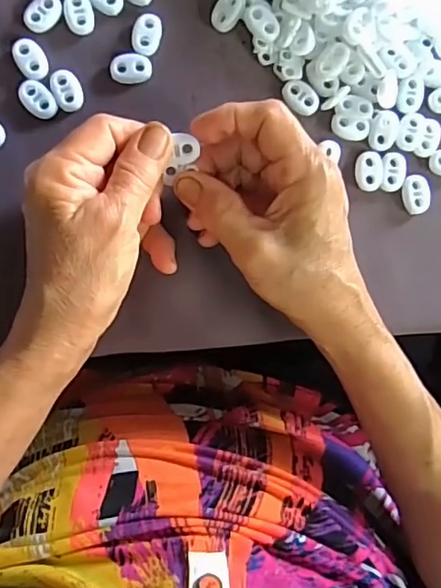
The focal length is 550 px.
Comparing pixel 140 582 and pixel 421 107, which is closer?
pixel 140 582

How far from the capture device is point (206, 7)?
31.2cm

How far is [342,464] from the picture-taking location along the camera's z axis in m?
0.346

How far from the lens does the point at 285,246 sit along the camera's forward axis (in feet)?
0.835

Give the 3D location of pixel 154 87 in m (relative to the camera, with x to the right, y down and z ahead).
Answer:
(-0.037, -0.116, 0.309)

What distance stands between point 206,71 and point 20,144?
111 millimetres

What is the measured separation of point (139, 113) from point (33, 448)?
0.200 meters

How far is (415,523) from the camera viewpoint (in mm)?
301

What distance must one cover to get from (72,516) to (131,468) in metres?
0.036

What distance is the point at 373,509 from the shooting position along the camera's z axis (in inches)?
13.57

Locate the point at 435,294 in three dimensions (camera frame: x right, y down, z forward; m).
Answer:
(0.128, 0.000, 0.325)

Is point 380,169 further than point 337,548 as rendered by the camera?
Yes

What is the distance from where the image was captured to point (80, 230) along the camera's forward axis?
237 millimetres

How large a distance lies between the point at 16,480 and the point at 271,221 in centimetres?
19.6

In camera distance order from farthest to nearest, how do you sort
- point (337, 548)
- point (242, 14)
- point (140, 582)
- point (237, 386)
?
point (237, 386) > point (242, 14) > point (337, 548) > point (140, 582)

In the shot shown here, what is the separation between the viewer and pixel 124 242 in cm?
24.5

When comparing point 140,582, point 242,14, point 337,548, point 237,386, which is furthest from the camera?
point 237,386

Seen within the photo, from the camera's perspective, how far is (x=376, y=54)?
1.012 feet

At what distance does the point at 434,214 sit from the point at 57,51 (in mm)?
234

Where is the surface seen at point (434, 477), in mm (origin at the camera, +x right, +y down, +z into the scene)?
(110, 95, 283)

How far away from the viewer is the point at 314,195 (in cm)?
24.9

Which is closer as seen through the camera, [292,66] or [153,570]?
[153,570]

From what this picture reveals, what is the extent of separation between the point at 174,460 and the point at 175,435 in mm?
20
